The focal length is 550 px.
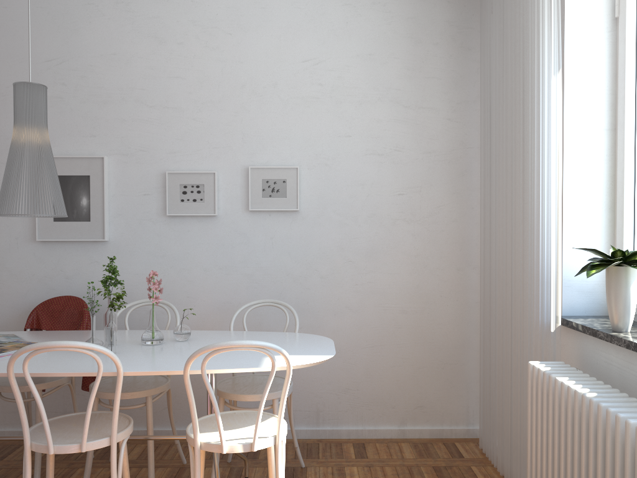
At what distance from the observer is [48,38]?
343cm

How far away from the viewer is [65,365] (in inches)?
86.1

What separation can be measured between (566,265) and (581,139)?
1.79 ft

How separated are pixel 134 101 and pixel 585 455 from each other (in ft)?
10.0

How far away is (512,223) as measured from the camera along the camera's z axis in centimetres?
277

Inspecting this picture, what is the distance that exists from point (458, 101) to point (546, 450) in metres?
2.19

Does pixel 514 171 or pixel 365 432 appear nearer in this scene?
pixel 514 171

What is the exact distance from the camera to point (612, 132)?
2.38m

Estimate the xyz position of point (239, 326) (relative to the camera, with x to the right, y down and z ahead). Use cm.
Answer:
(-50, 49, 349)

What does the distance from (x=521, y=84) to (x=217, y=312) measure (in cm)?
217

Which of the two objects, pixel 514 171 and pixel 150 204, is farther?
pixel 150 204

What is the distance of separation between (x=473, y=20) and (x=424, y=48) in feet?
1.15

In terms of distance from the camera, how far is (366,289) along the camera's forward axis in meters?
3.49

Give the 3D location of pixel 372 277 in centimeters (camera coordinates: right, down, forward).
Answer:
(34, 18, 348)

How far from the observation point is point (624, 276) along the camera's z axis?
1.96 metres

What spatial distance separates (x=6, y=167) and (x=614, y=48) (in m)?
2.68

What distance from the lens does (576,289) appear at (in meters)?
2.39

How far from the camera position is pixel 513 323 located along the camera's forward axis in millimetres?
2745

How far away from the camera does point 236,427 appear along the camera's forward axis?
2.23m

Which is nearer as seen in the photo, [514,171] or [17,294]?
[514,171]

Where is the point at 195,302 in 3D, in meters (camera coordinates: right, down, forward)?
(-0.77, 0.34, 3.48)
